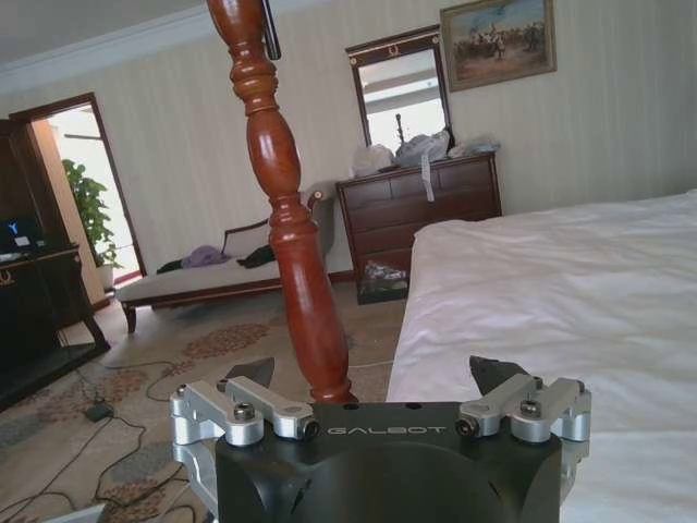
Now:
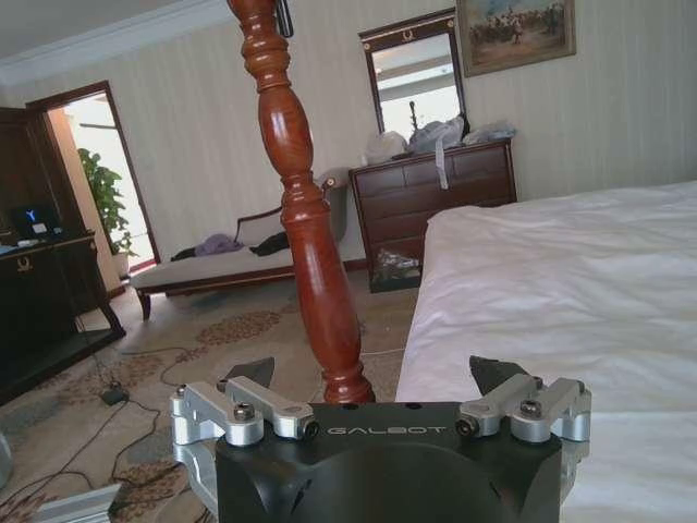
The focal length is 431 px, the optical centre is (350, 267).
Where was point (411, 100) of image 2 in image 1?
[397, 113]
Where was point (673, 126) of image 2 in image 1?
[650, 141]
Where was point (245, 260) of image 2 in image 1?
[232, 273]
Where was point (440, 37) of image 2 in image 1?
[425, 53]
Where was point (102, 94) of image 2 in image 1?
[88, 105]
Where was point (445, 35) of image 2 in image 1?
[430, 51]
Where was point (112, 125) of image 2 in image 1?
[98, 136]
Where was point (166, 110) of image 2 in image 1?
[152, 122]
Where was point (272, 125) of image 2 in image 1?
[260, 148]
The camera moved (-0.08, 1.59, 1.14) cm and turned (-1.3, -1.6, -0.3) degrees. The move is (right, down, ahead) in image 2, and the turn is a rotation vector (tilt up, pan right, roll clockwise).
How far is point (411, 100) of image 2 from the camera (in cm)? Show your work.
Match in image 1: (397, 113)
Lens distortion: small
With the camera's turn undone = (397, 113) rotated by (1.3, 1.6, 0.3) degrees = (411, 102)
Disparity in y = 102 - 100 = 2 px, too small to triangulate
Depth by eye ≈ 343.5 cm
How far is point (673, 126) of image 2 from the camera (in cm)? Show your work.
Match in image 1: (650, 141)
Lens distortion: small
With the camera's turn undone = (650, 141) rotated by (1.3, 1.6, 0.3) degrees = (671, 129)
Disparity in y = 129 - 126 = 3 px, too small to triangulate
Depth by eye ≈ 318.0 cm
